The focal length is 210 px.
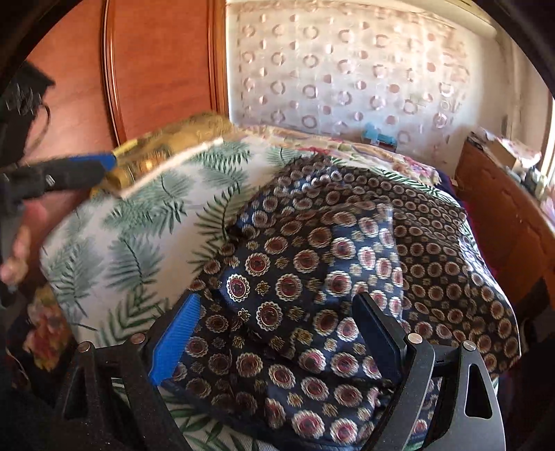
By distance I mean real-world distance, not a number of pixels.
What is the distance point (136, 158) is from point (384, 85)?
6.406 feet

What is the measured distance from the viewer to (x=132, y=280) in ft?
0.564

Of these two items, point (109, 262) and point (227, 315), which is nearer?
point (227, 315)

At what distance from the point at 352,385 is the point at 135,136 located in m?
0.998

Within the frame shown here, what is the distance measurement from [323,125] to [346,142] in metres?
0.796

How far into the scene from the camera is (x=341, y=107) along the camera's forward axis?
1.646 meters

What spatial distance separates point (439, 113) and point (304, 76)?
127.6 centimetres

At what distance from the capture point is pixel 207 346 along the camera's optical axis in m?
0.129

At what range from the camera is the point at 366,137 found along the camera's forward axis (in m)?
1.611

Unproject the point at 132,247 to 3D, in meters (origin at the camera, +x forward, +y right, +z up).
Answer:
(0.205, -0.164, -0.012)

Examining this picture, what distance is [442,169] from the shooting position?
1572 millimetres

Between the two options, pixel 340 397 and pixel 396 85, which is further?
pixel 396 85

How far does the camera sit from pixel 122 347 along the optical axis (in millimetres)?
60

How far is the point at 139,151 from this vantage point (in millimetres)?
336

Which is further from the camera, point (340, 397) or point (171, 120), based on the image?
point (171, 120)

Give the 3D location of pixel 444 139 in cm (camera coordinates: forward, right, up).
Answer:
(139.9, 152.3, 89.4)

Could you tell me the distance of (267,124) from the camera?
6.578ft
